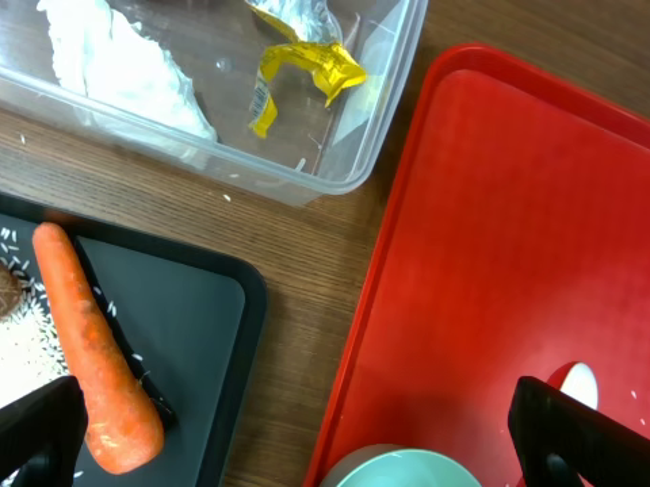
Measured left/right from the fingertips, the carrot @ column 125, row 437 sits 9 centimeters to the left.
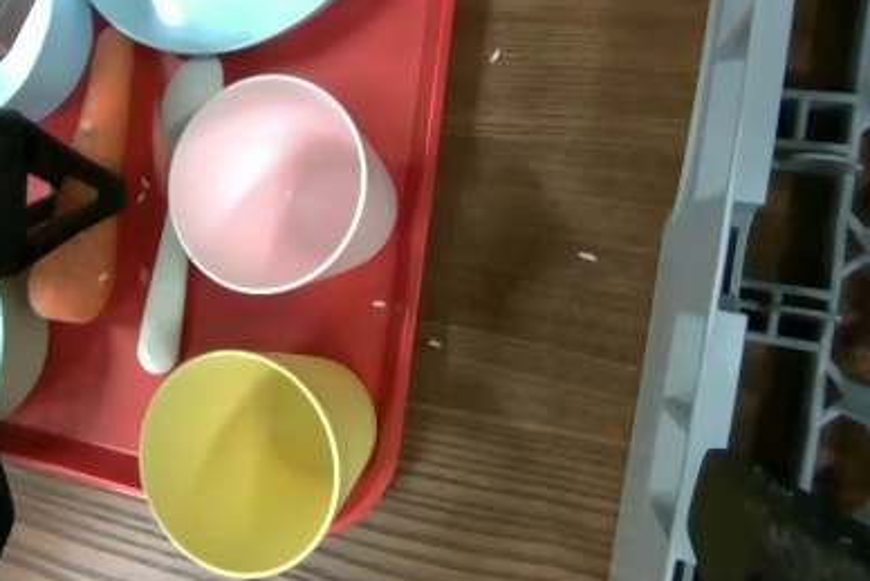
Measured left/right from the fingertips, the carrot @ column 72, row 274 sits 12 centimeters to the left.
